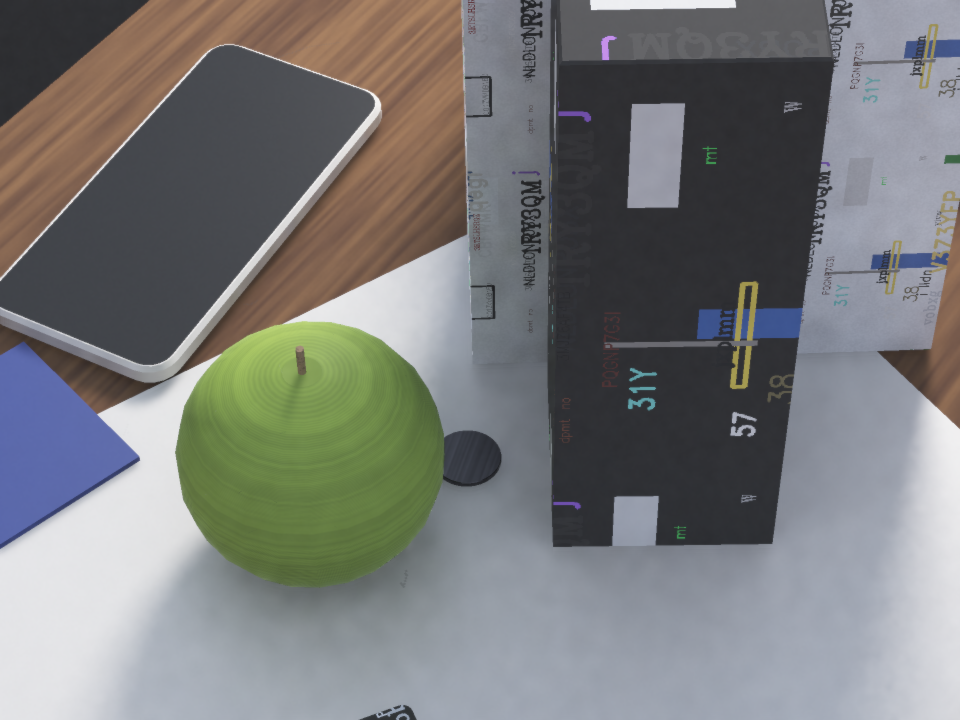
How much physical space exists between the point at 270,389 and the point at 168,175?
0.594ft

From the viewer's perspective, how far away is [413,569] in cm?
73.8

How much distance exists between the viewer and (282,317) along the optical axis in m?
0.811

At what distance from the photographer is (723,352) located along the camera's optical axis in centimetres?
67.3

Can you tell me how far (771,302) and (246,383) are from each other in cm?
15.6

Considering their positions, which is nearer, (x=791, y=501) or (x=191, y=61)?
(x=791, y=501)

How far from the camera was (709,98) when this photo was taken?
60.1 cm

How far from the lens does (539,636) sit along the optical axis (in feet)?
2.362

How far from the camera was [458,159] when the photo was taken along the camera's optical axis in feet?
2.828

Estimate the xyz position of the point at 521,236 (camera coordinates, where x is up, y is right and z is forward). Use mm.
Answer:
(39, 13, 748)

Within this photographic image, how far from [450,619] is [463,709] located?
0.109ft

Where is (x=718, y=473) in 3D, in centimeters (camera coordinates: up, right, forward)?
(-3.4, 7.2, 71.4)

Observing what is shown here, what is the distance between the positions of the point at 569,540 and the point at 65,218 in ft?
0.738

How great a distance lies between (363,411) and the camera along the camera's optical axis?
2.257 ft

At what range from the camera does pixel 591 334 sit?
2.189 feet

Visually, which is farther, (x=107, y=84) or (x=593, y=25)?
(x=107, y=84)
